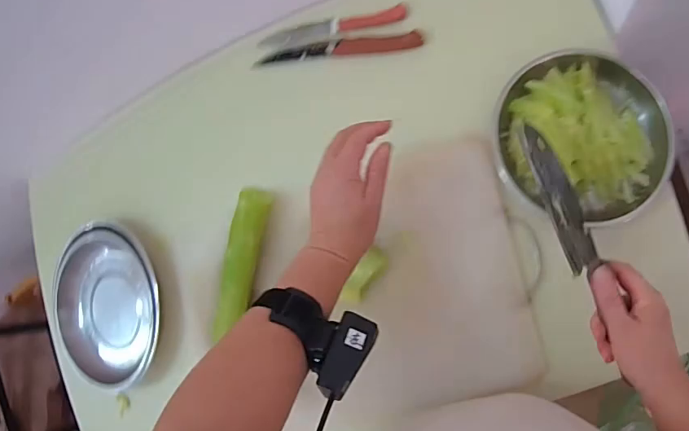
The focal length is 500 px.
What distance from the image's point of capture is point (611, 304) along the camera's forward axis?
14.08 inches

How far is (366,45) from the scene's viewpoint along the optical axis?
624mm

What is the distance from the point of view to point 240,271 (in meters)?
0.611

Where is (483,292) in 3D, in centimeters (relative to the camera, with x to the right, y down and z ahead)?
(15.1, 8.4, 52.7)

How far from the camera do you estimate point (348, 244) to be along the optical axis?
1.410ft

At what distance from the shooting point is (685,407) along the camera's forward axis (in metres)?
0.297

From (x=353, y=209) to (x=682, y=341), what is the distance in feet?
1.333

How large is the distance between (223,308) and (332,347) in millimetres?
262

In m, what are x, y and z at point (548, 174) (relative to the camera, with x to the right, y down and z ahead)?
(0.184, -0.040, 0.427)

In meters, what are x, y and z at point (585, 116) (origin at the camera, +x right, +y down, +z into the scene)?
(0.261, -0.115, 0.501)

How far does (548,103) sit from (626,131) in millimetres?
98

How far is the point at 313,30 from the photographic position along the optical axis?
650 millimetres

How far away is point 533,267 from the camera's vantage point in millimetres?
530

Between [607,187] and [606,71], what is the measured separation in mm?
149

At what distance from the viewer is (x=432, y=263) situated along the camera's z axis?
55.4 centimetres

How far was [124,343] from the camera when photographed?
699 millimetres
